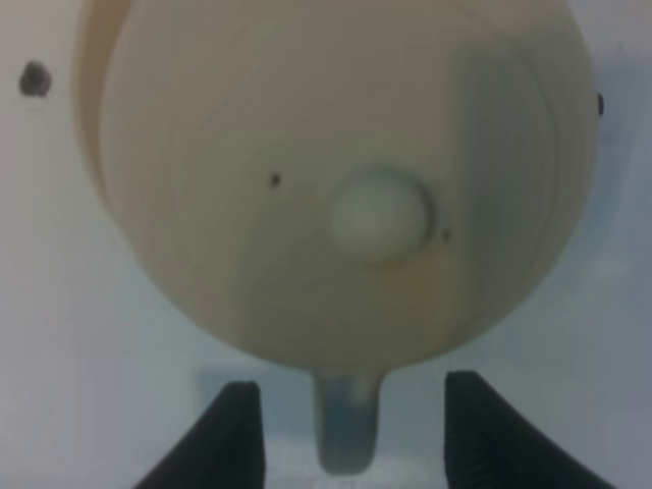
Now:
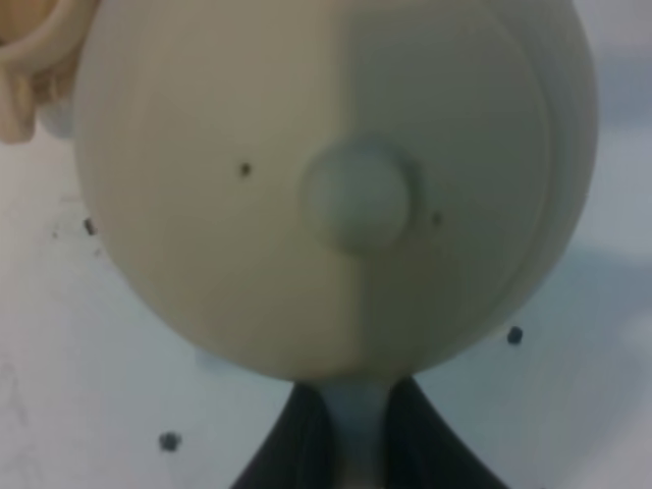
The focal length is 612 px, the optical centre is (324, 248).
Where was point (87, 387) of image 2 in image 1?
out of view
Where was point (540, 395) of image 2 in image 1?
out of view
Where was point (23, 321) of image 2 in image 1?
out of view
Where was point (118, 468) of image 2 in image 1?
out of view
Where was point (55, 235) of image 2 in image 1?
out of view
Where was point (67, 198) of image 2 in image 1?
out of view
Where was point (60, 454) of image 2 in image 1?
out of view
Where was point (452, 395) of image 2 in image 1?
out of view
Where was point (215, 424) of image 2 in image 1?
out of view
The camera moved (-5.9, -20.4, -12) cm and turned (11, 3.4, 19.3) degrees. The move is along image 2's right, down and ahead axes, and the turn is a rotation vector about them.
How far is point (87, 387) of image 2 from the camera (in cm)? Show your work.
Match in image 1: out of view, so can't triangulate
Estimated depth ≈ 20.8 cm
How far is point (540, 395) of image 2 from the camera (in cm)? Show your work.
Match in image 1: out of view, so can't triangulate
Estimated depth ≈ 26.0 cm
